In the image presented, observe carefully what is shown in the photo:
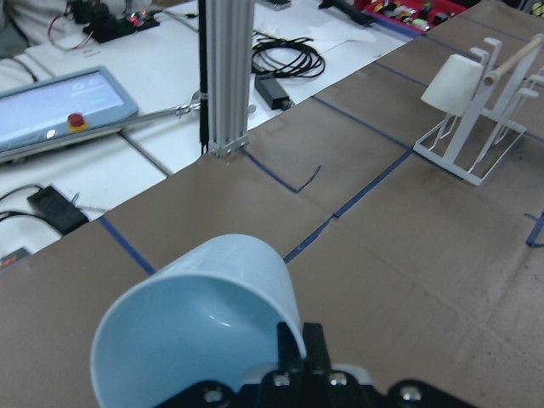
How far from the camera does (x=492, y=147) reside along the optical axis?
0.760 m

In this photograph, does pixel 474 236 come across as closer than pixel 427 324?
No

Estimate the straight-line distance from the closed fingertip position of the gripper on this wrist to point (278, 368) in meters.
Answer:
0.036

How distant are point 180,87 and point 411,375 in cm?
78.5

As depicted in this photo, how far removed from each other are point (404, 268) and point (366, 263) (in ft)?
0.171

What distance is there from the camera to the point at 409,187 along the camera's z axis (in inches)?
26.01

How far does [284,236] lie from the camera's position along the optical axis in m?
0.564

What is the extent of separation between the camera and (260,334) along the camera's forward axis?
0.670ft

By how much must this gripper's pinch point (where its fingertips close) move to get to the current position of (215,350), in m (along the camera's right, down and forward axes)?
(-0.042, 0.016, 0.038)

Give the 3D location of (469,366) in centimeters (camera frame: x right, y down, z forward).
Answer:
(22.7, 18.7, 45.7)

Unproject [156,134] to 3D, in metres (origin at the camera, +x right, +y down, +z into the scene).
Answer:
(-0.242, -0.147, 0.816)

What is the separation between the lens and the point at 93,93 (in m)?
0.836

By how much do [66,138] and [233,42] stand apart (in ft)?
1.266

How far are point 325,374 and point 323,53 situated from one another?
1127 mm

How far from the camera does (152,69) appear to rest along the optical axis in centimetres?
98.8

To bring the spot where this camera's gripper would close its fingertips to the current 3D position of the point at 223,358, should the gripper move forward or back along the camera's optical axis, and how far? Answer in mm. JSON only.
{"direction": "forward", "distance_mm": 37}

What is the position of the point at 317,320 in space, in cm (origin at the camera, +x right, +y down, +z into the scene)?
(5.3, 13.9, 48.0)

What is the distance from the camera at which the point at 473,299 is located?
52.1 cm

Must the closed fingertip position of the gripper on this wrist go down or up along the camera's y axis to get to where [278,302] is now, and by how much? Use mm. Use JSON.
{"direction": "up", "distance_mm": 22}

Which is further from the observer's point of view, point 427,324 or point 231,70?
point 231,70

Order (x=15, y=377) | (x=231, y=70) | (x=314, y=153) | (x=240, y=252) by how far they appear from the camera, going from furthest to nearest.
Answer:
(x=314, y=153) > (x=231, y=70) > (x=15, y=377) > (x=240, y=252)

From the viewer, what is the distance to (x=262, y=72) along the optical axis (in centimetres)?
100.2

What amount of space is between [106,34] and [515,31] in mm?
1179

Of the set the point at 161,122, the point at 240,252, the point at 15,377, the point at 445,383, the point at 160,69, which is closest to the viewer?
the point at 240,252

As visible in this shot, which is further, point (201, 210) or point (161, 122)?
point (161, 122)

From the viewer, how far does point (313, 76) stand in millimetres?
1034

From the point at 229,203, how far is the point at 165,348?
0.419 meters
